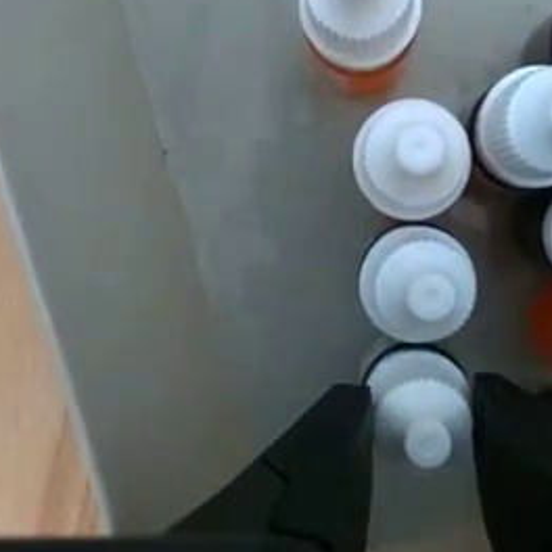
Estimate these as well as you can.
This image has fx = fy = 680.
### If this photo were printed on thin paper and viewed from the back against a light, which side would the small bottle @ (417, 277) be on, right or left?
left

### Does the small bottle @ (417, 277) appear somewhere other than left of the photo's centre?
yes

